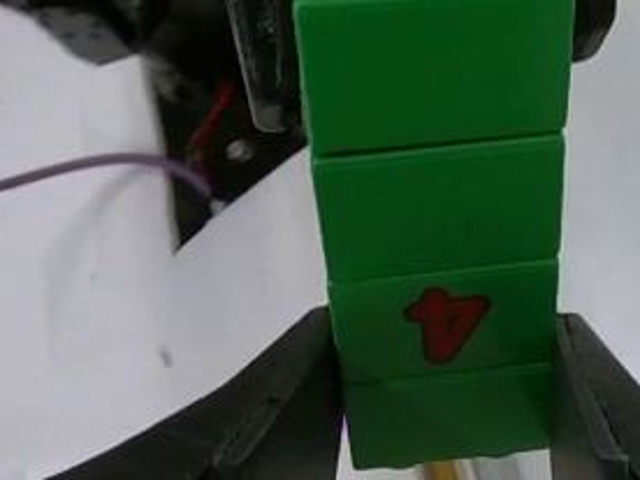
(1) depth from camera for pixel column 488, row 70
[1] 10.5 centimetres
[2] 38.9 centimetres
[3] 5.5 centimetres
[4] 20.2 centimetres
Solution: [1] 10.5 centimetres
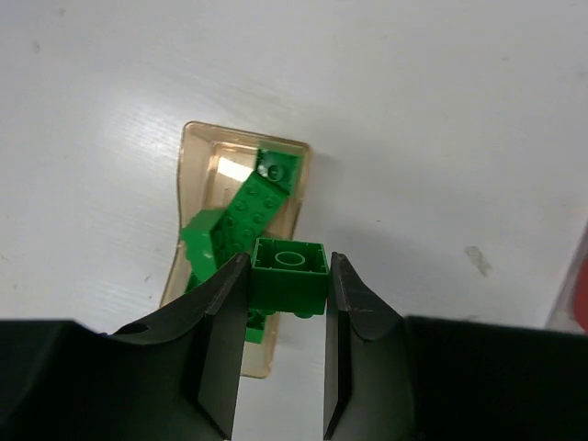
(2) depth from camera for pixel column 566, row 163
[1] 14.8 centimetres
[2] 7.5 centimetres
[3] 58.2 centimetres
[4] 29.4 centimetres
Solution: [4] 29.4 centimetres
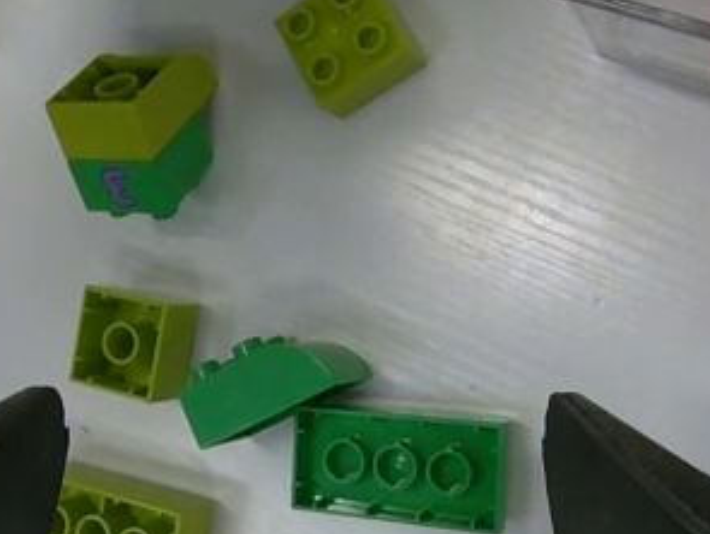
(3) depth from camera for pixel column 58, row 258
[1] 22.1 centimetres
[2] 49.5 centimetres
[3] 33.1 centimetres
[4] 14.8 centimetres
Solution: [3] 33.1 centimetres
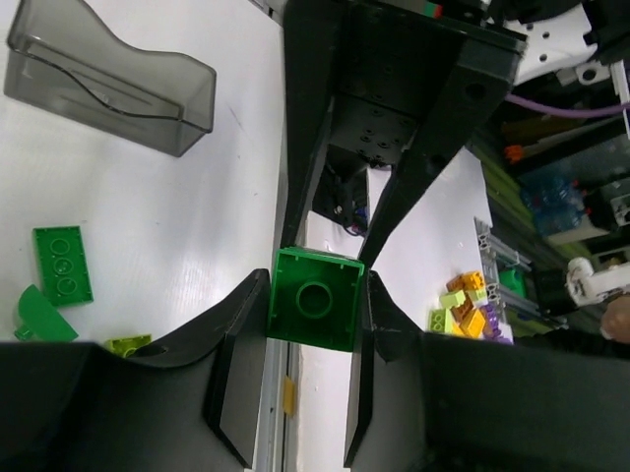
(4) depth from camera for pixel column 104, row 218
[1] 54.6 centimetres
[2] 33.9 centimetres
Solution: [2] 33.9 centimetres
